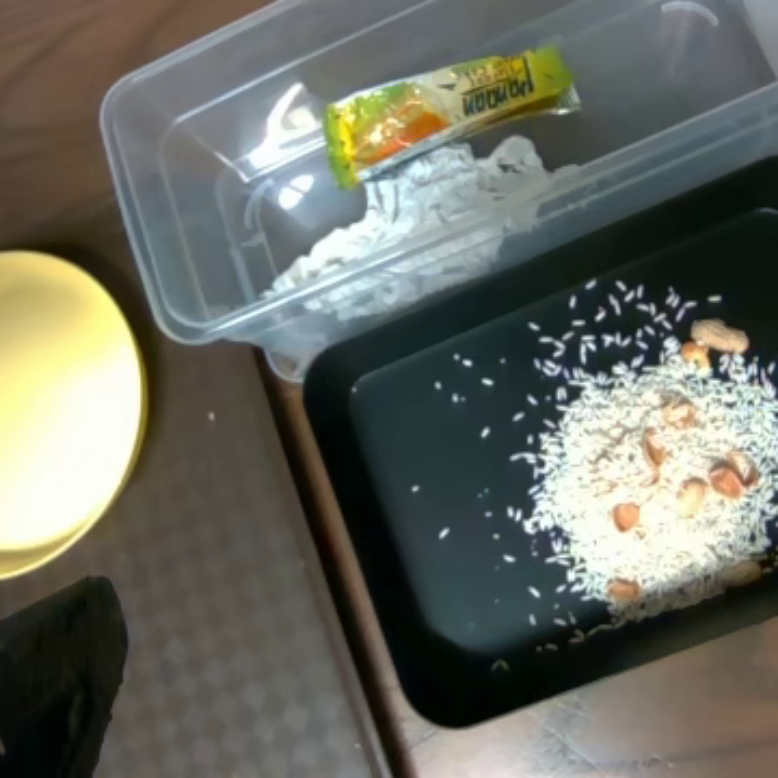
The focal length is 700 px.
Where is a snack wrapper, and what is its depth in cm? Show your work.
Pixel: (396, 119)
Endpoints: (329, 148), (566, 67)
Apparent size = √((566 - 329)² + (148 - 67)²) = 250 px
Real size ≈ 13.3 cm
Depth = focal length · real size / apparent size = 700 · 13.3 / 250 = 37.2 cm
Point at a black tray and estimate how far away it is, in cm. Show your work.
Pixel: (729, 238)
Endpoints: (573, 242), (721, 634)
Apparent size = √((721 - 573)² + (634 - 242)²) = 419 px
Real size ≈ 20.1 cm
Depth = focal length · real size / apparent size = 700 · 20.1 / 419 = 33.6 cm
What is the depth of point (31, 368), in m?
0.413
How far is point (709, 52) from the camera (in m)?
0.378
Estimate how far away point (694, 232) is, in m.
0.360
